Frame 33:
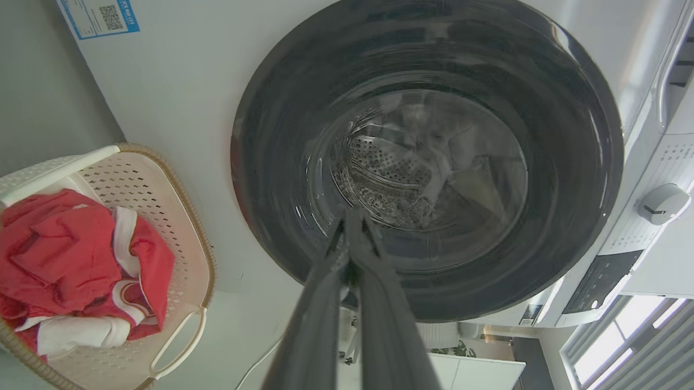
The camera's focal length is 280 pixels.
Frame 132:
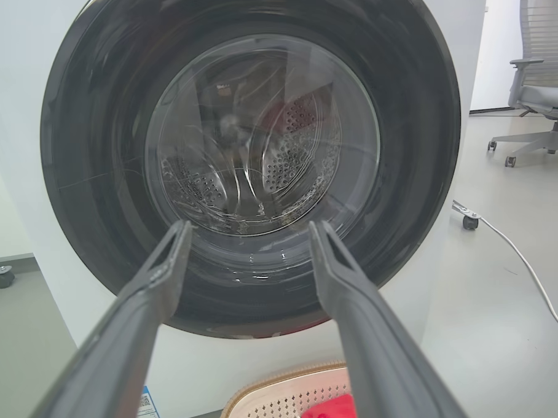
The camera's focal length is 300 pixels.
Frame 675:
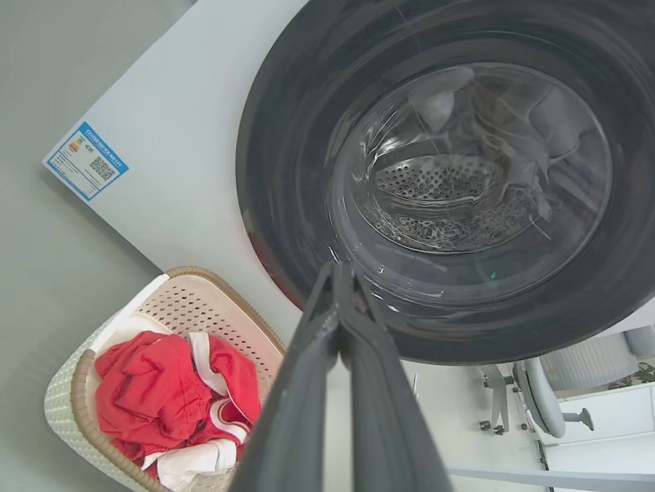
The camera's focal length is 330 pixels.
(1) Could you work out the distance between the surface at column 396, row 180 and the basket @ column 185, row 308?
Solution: 13.5 in
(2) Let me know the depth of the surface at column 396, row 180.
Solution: 16.2 in
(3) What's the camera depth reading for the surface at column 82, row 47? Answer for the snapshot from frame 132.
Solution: 10.0 in
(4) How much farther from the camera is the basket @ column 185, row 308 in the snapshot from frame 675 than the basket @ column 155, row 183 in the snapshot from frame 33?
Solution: 3.3 in
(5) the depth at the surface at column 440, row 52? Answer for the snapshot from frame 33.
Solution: 10.9 in
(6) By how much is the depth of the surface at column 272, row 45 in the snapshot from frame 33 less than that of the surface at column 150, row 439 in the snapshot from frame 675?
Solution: 3.9 in
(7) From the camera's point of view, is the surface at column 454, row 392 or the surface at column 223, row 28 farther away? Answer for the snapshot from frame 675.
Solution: the surface at column 454, row 392
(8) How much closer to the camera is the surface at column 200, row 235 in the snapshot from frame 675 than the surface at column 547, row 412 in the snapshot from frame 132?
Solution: 3.9 in
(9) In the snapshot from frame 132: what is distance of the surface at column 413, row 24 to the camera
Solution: 12.9 in
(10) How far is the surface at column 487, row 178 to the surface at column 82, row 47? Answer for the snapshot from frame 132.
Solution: 78.5 in
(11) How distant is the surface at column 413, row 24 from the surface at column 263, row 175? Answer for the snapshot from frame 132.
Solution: 9.2 in
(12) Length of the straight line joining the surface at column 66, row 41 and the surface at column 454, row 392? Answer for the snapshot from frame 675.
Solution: 79.0 in
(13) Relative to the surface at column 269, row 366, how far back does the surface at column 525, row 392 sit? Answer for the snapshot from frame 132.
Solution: 3.8 in
